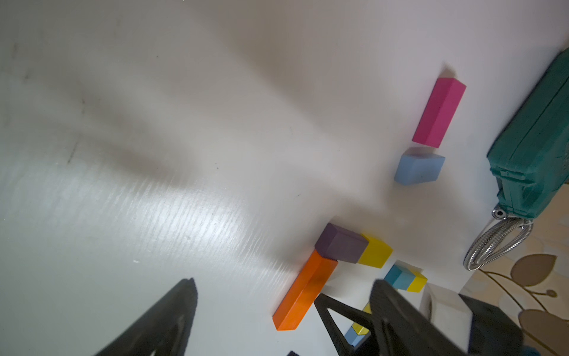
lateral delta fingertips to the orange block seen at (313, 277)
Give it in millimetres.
29 mm right

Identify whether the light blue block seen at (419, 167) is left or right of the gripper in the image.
right

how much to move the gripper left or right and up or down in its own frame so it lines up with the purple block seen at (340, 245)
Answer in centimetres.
6 cm right, 6 cm down

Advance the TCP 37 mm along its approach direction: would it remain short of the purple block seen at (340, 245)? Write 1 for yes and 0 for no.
1

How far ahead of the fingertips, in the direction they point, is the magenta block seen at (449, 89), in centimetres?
14 cm

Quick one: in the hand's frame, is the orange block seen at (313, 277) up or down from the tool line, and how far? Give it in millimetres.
88 mm down

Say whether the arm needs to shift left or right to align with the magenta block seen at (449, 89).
right

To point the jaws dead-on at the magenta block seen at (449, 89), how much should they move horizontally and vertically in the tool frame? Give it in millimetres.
155 mm right, 73 mm up

